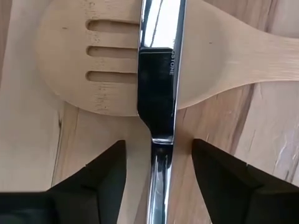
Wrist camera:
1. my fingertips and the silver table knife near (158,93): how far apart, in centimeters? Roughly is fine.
4 cm from the fingertips.
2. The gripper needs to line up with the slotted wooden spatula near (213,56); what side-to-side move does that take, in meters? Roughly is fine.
From here, 0.02 m right.
